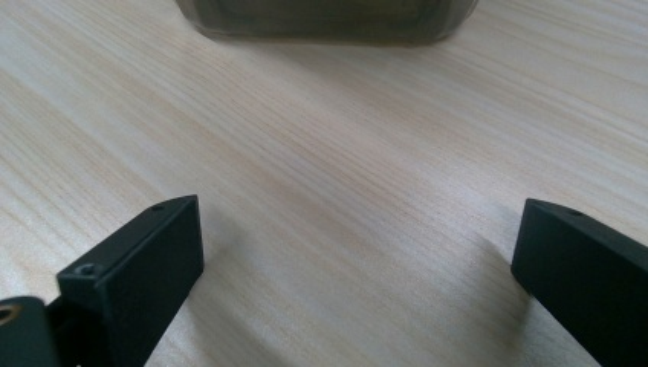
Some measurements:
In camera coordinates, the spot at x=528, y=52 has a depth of 0.14 m.
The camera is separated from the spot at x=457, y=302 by 0.09 m.
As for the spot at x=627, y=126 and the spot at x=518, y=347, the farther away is the spot at x=627, y=126.
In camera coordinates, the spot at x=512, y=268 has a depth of 0.10 m.
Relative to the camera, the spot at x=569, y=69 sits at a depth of 0.13 m.
